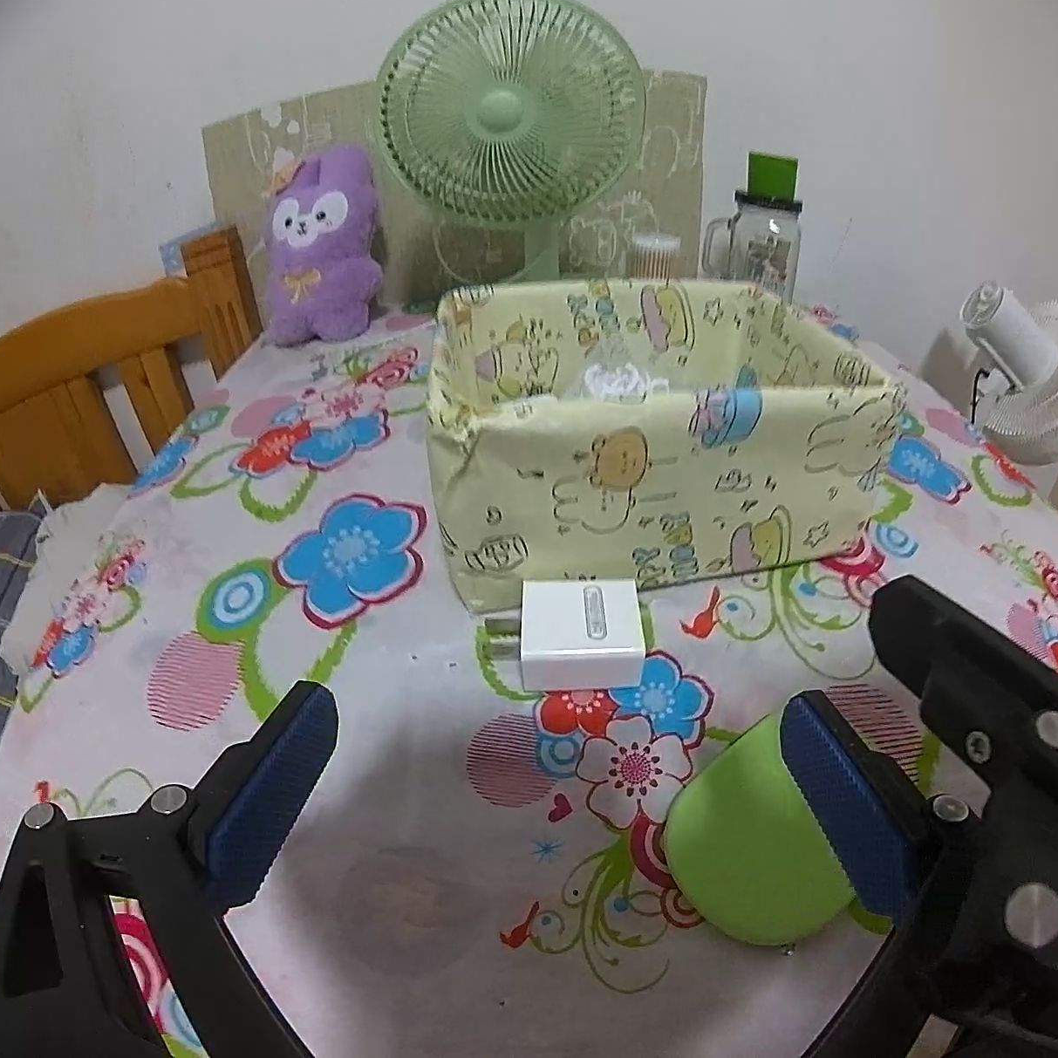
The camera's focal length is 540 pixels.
With col = 1 - int(2 * x / width), which index would the purple plush toy get, column 0 or column 1?

column 1

If the white charger plug and the pale yellow cartoon-print storage box at (755, 449) were each packed in a box cut exactly to size, which box would the pale yellow cartoon-print storage box at (755, 449) go into, the bigger box or the smaller box?

the bigger box

To fill a windowsill from end to end, which would you need a smaller number of, the pale yellow cartoon-print storage box at (755, 449) or the white charger plug?

the pale yellow cartoon-print storage box

Sweeping across the image from its left edge, which of the pale green desk fan or the purple plush toy would the gripper draw level with first?

the purple plush toy

If the camera fired its flash, would the pale green desk fan catch less of that light than the white charger plug?

yes

Between saying the pale yellow cartoon-print storage box at (755, 449) is on the photo's right and saying it is on the photo's left, which is the mistake, the second or the first?

the second

